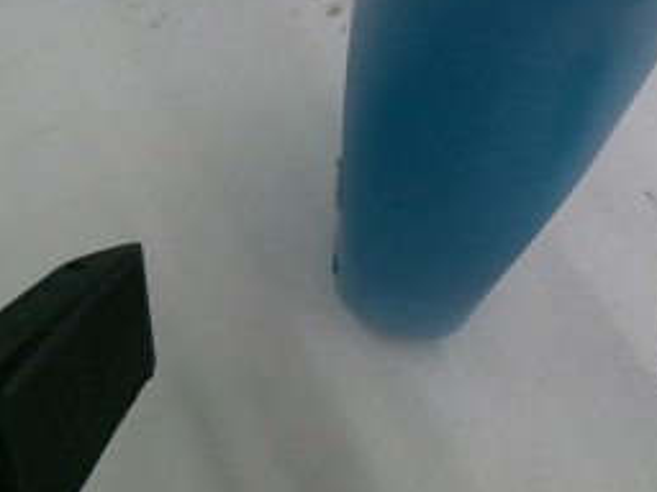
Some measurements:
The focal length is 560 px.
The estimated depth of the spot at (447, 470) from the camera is 15.5 cm.
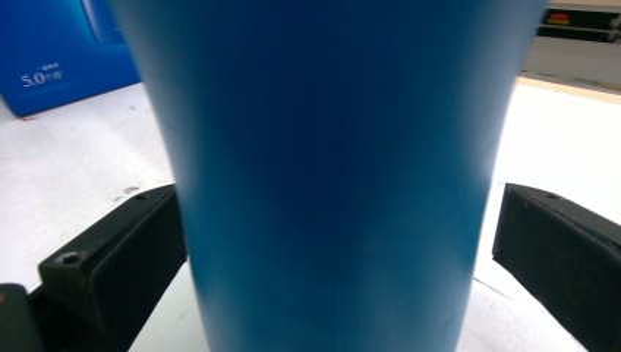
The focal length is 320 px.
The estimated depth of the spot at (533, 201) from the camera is 7.9 cm.
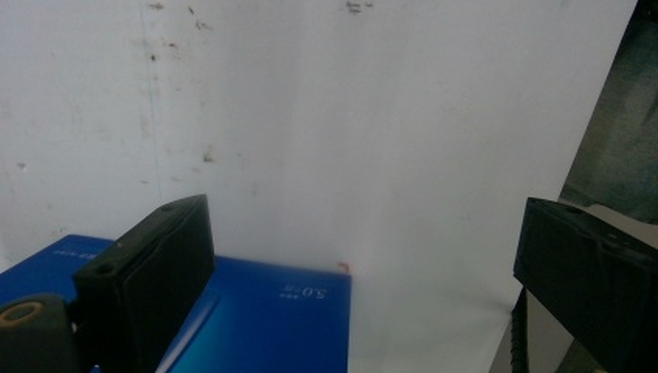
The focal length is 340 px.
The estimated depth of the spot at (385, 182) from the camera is 24.6 cm.
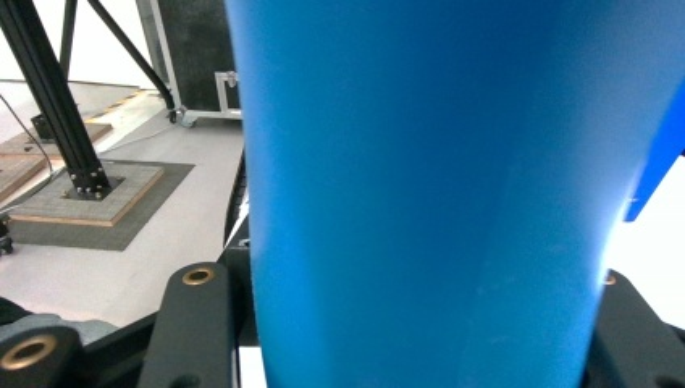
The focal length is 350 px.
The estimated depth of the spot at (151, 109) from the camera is 229.1 cm.
